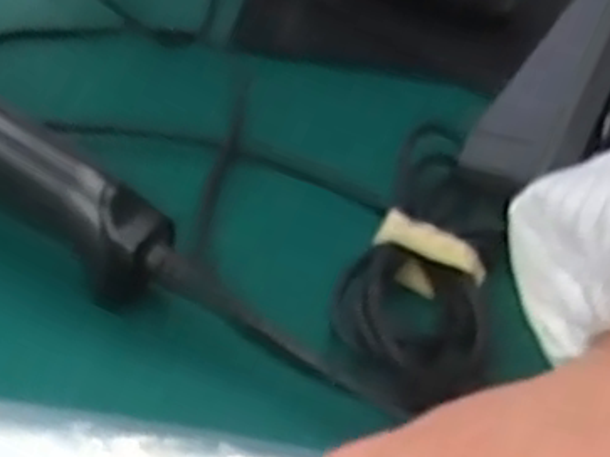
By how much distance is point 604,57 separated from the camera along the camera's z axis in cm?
27.5

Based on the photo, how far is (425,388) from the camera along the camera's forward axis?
35.5 cm

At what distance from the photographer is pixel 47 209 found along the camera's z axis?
0.373 m

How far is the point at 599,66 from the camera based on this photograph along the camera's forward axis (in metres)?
0.276

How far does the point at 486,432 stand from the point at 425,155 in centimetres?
25.7

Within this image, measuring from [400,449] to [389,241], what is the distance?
0.593 feet

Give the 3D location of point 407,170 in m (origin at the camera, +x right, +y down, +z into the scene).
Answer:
(0.045, -0.026, 0.464)

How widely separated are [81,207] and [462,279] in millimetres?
148

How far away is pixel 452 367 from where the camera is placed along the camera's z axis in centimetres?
35.8

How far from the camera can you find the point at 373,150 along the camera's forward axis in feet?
1.536

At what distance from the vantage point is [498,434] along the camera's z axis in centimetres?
21.7

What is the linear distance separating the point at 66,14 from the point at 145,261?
1.028 feet

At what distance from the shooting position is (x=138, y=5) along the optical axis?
61.6 centimetres

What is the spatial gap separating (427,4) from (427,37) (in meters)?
0.020

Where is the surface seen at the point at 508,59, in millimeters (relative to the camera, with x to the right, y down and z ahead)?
(121, -102, 626)

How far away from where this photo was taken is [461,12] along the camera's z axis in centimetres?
61.0

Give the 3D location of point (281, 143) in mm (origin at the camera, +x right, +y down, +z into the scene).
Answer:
(-11, -39, 472)
